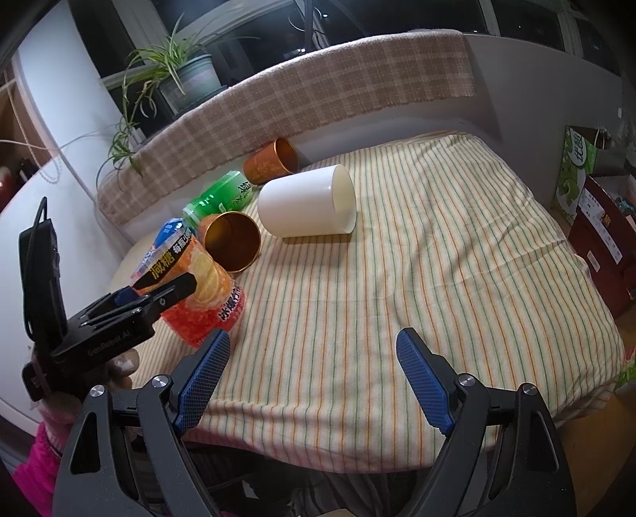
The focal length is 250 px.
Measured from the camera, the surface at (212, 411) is 17.9 cm away.
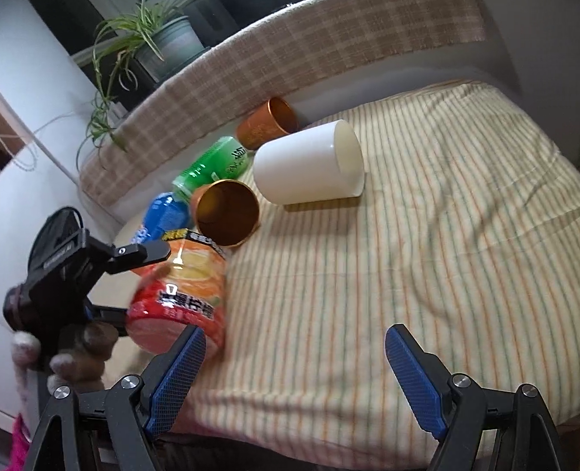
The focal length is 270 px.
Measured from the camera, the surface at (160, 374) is 7.1 cm away.
